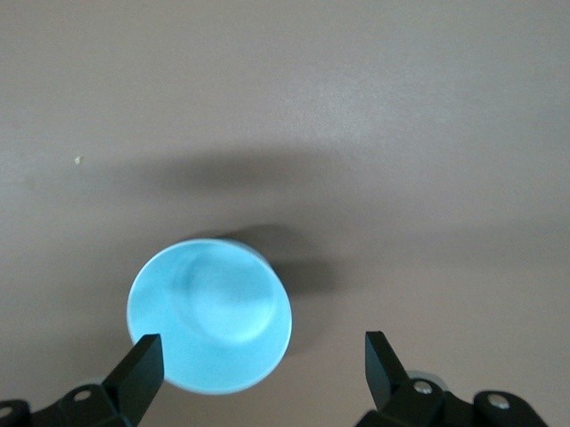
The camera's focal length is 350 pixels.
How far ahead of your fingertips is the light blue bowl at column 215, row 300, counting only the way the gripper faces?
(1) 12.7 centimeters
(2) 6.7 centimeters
1
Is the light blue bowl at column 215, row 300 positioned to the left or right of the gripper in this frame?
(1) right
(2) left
2
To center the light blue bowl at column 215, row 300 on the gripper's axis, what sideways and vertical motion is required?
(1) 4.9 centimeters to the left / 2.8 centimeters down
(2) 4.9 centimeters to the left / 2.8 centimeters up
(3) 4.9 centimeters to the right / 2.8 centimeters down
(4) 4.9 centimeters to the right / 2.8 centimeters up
1
